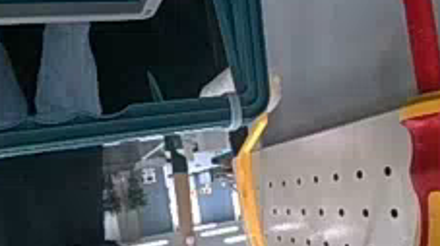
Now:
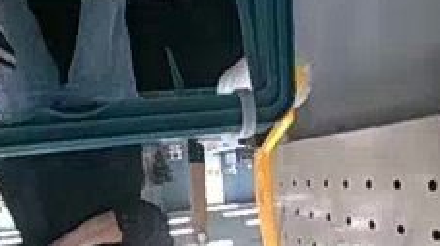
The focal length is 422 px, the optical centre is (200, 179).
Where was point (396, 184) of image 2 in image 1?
[358, 174]
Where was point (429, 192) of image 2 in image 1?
[385, 177]
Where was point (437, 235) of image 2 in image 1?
[394, 213]
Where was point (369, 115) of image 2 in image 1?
[332, 119]
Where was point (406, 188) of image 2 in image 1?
[366, 177]
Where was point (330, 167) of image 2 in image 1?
[301, 166]
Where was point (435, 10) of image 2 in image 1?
[378, 26]
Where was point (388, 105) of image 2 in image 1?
[347, 109]
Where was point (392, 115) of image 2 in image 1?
[351, 117]
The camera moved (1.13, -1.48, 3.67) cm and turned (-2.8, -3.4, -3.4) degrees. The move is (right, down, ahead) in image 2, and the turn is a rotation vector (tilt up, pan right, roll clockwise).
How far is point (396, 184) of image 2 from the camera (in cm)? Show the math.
In image 1: (358, 174)
Lens distortion: small
Without the rotation = (358, 174) rotated by (2.8, 3.4, 3.4) degrees = (388, 163)
Parallax in y = 163 - 184 = -21 px
Pixels from centre = 163 - 179 = -16 px
Depth = (focal length × move down - pixels from centre × move ahead) / parallax = (422 × (-1.48) - (-16) × 3.67) / (-21) = (-624.56 - (-58.72)) / (-21) = -565.84 / (-21) = 26.9 cm
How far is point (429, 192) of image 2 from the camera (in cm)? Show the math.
In image 1: (385, 177)
Lens distortion: small
Without the rotation = (385, 177) rotated by (2.8, 3.4, 3.4) degrees = (416, 168)
Parallax in y = 168 - 192 = -24 px
Pixels from centre = 168 - 179 = -11 px
Depth = (focal length × move down - pixels from centre × move ahead) / parallax = (422 × (-1.48) - (-11) × 3.67) / (-24) = (-624.56 - (-40.37)) / (-24) = -584.19 / (-24) = 24.3 cm
